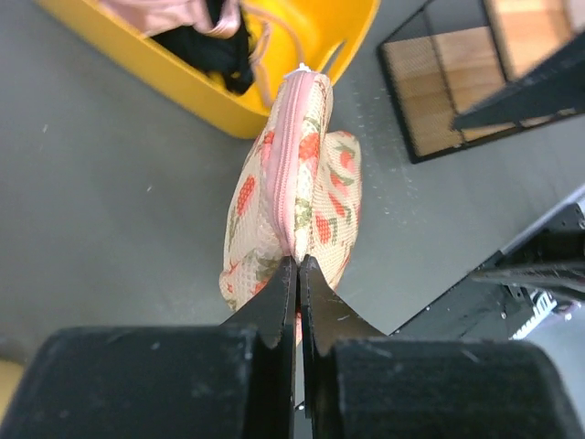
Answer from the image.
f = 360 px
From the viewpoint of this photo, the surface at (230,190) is 15 inches away.
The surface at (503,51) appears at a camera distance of 12 inches.
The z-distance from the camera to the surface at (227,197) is 15 inches.
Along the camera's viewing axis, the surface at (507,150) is 21 inches out.
